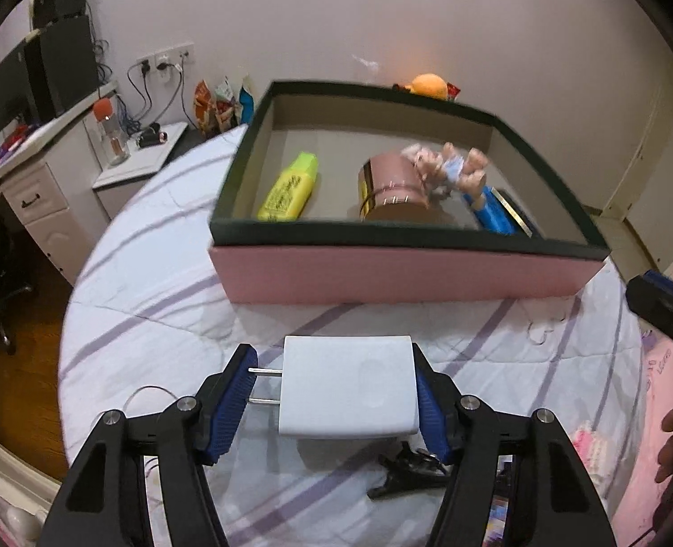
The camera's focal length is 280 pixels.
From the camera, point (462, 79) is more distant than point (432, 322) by seventy-six centimetres.
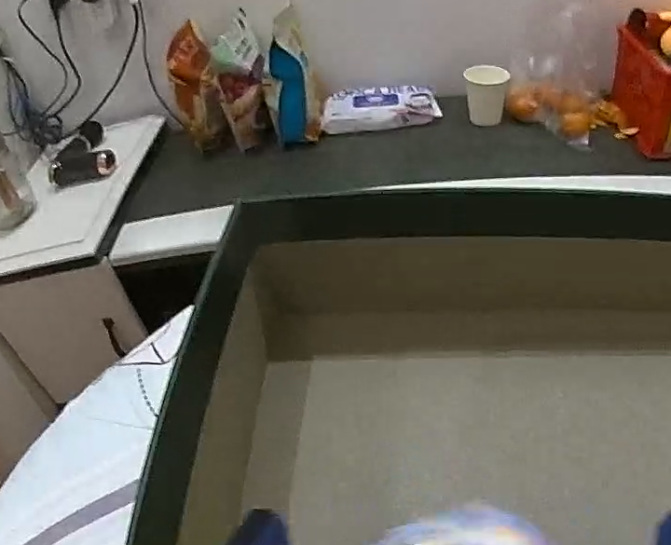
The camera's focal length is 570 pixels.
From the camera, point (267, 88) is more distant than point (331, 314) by sixty-eight centimetres.
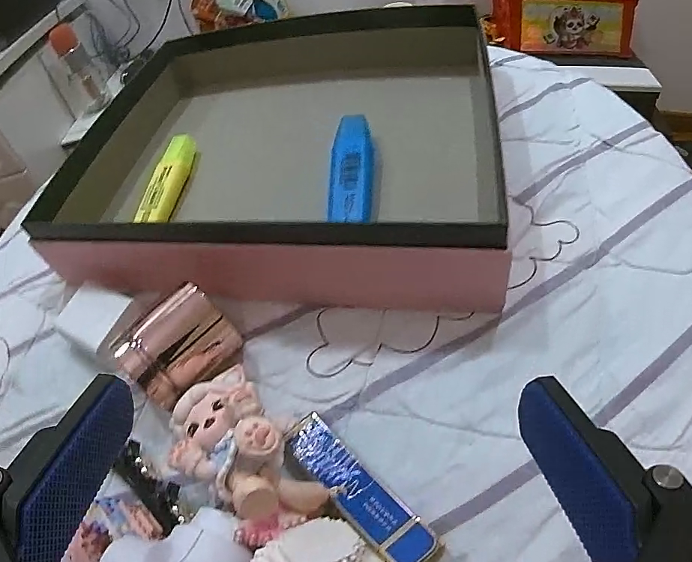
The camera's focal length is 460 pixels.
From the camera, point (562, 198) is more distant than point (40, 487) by eighteen centimetres.
